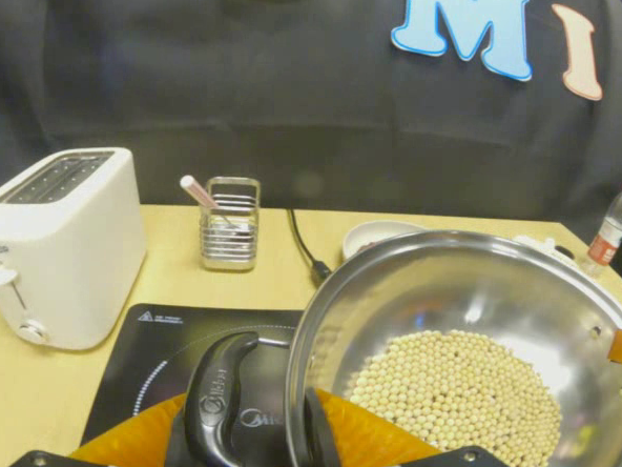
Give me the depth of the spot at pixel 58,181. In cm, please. approximately 28.9 cm
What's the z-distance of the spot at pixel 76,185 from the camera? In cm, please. approximately 28.1 cm
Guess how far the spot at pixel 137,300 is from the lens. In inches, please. approximately 14.9 in
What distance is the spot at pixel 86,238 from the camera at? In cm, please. approximately 26.3 cm
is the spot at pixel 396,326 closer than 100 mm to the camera no
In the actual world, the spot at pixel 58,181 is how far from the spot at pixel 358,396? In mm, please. approximately 374 mm
